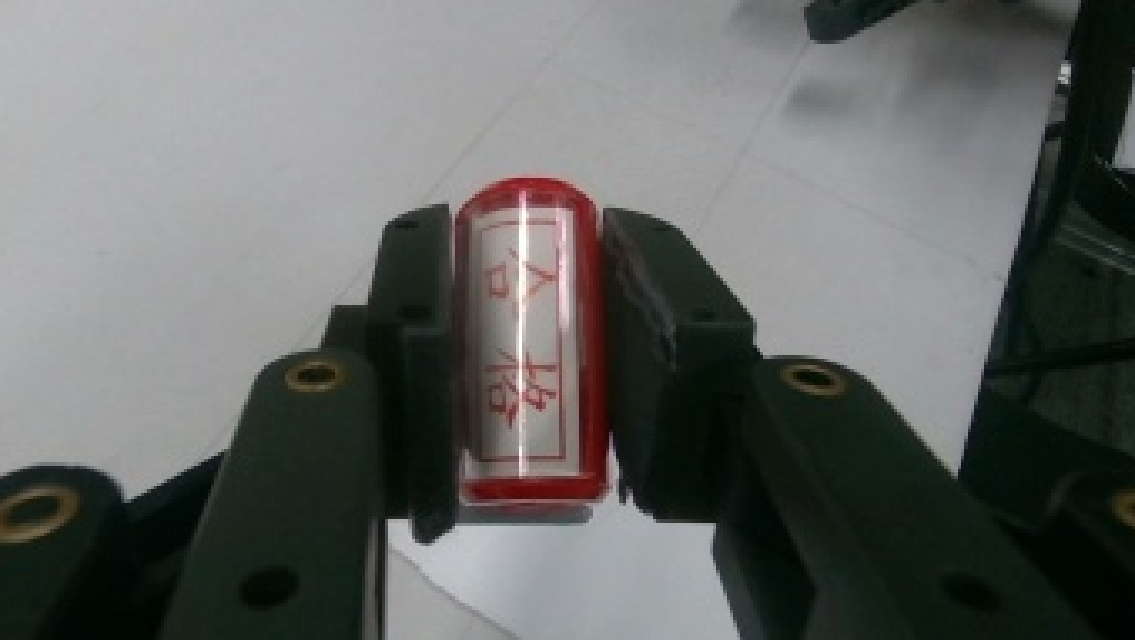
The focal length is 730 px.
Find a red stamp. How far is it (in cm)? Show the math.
Pixel: (534, 346)
Edges: (523, 178), (534, 503)
Size in the image = √((534 − 523)² + (503 − 178)²) = 325 px
Physical size ≈ 4.7 cm
Distance from the camera = focal length × physical size / size in the image = 730 × 4.7 / 325 = 10.6 cm
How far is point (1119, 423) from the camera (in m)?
1.01
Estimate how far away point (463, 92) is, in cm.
29.9
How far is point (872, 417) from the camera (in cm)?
7.3
